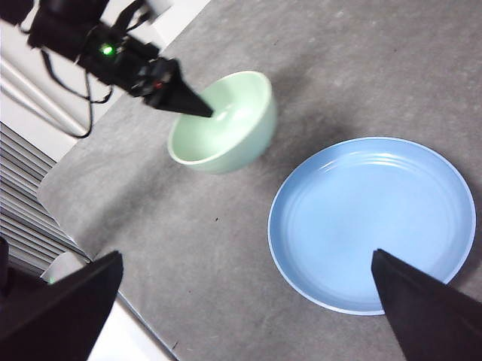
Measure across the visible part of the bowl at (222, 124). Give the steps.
Physical span ≈ 12.9 cm
Opposite edges: (189, 167), (270, 82)
Span in the image = sqrt((270 - 189)^2 + (167 - 82)^2) = 117 px
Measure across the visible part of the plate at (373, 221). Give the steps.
Physical span ≈ 19.7 cm
Opposite edges: (277, 267), (463, 179)
Span in the image = sqrt((463 - 277)^2 + (267 - 179)^2) = 206 px
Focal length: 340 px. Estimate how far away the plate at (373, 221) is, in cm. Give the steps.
Depth = focal length * physical span / span in the image = 340 * 19.7 / 206 = 32.5 cm
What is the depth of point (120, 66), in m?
0.359
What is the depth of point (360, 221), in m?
0.361
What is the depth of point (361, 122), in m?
0.443
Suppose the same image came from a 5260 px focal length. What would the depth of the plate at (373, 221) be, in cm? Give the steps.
Depth = focal length * physical span / span in the image = 5260 * 19.7 / 206 = 503.0 cm
